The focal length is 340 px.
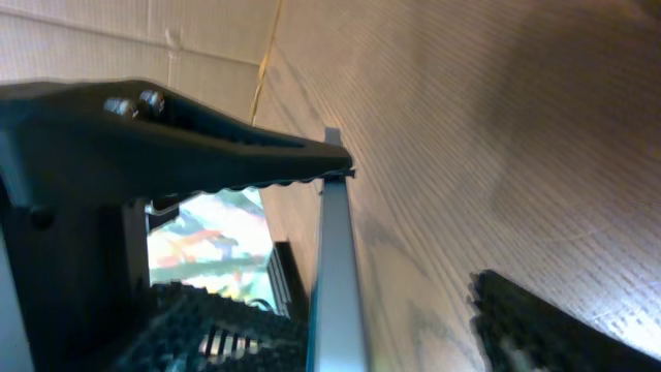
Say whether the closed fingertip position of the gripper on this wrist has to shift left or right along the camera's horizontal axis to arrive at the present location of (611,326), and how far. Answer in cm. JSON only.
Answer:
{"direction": "right", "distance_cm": 12.3}

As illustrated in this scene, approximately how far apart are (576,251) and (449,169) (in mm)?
91

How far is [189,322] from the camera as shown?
0.091 m

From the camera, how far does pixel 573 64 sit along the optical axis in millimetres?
163

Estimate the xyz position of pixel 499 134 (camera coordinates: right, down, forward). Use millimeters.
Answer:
(102, -29, 197)

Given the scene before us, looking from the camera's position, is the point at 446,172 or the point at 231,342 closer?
the point at 231,342

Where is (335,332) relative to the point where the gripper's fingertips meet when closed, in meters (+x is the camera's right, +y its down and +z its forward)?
(0.001, -0.012, -0.042)

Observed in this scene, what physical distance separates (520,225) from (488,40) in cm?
11.5

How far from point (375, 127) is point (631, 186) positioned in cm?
20.2

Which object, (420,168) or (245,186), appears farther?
(420,168)

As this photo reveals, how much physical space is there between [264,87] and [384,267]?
1.704 ft

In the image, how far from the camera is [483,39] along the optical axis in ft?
0.693

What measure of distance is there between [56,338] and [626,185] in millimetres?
207

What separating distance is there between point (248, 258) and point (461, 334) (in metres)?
0.922

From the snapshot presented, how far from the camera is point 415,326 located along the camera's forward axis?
9.94 inches

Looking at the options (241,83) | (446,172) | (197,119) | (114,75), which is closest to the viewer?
(197,119)

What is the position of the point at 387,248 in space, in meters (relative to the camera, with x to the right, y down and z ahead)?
(0.052, 0.055, 0.288)

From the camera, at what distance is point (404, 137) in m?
0.276

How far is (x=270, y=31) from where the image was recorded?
668 millimetres

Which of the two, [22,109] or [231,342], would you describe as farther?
[231,342]

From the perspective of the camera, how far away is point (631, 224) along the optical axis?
0.456ft

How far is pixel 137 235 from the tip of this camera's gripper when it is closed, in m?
0.079

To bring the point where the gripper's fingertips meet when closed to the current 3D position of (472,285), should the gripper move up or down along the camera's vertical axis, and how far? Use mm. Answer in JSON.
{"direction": "down", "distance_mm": 28}

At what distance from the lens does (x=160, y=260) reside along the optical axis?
0.949m

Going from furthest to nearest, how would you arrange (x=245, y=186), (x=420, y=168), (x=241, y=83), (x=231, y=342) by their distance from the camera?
(x=241, y=83)
(x=420, y=168)
(x=231, y=342)
(x=245, y=186)

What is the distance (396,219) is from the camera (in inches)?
11.01

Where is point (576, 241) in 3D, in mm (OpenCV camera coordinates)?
(118, 27, 157)
